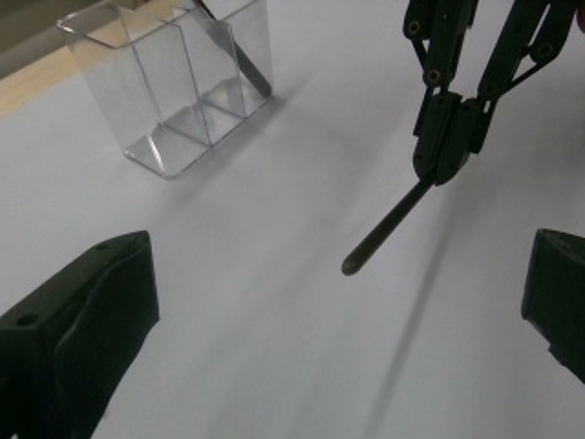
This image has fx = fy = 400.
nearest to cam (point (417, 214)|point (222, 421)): point (222, 421)
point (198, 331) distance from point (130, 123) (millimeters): 142
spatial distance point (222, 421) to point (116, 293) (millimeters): 135
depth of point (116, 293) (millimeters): 75
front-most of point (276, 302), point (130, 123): point (276, 302)
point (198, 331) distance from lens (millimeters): 213
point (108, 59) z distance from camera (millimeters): 216
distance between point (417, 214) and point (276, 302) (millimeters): 109
